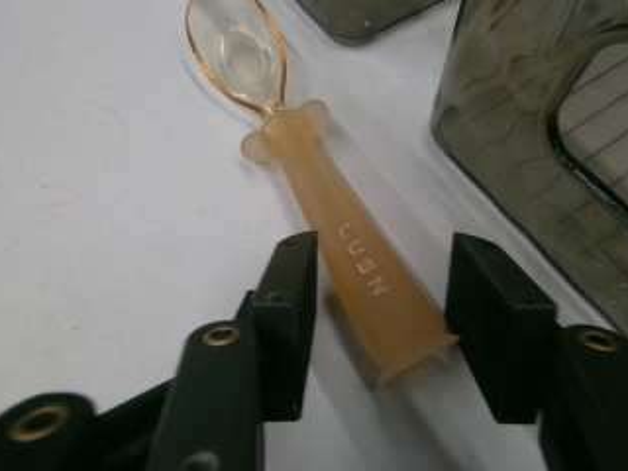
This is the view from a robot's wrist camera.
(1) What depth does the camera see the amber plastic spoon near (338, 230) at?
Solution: That's 95 mm.
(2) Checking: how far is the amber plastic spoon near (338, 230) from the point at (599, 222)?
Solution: 57 mm or so.
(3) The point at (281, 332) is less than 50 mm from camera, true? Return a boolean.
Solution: False
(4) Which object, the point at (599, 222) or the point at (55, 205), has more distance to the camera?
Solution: It would be the point at (55, 205).
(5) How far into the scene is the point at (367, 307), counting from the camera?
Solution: 85 mm from the camera.
